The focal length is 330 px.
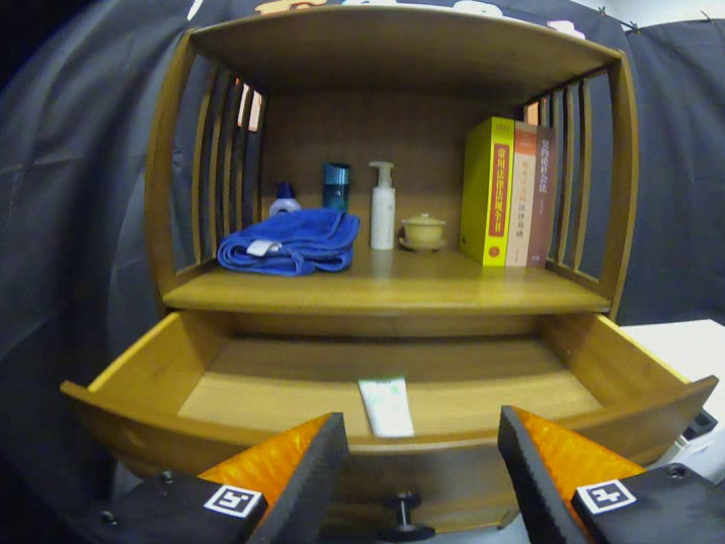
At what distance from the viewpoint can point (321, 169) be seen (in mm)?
690

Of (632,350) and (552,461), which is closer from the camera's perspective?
(552,461)

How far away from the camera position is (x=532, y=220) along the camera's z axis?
0.504 metres

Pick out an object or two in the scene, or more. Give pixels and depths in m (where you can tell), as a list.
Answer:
- white tube [386,406]
- tabletop [385,295]: 0.403 m
- small knob [403,513]
- folded blue towel [292,242]
- cabinet [626,204]
- wooden drawer [137,371]

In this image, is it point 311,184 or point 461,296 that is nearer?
point 461,296

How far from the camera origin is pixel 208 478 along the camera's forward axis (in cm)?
8.0

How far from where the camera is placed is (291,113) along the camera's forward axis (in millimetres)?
658

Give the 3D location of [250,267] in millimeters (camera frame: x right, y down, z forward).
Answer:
(-173, -8, 490)

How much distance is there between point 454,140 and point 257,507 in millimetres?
736

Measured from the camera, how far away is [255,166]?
67.7 cm

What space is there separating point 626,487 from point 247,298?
0.404m

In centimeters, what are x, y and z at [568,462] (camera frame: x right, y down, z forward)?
(6.4, 7.2, 7.5)

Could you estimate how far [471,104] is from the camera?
61.1cm

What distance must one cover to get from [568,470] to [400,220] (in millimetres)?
660

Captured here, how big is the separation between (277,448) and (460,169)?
685 mm

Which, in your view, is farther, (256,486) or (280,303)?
(280,303)

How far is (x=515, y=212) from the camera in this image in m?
0.503

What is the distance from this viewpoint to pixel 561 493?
60 mm
